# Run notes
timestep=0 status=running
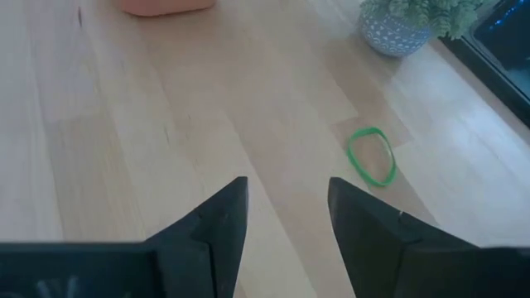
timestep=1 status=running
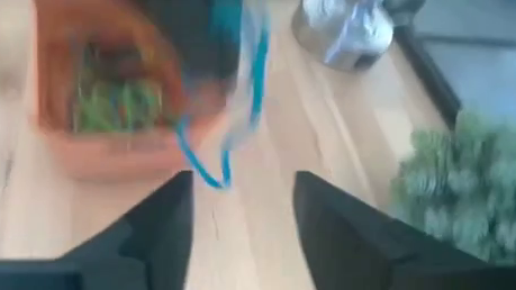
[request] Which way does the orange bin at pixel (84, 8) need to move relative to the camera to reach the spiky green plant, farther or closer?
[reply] closer
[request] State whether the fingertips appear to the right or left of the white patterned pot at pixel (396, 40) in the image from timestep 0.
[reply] left
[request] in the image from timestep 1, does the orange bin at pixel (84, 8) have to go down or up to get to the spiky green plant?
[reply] down
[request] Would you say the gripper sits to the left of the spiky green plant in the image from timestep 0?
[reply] yes
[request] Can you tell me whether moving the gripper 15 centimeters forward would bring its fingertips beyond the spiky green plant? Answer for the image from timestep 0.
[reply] no
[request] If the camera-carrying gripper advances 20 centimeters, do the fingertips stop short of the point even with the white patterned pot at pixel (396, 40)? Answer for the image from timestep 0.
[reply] yes
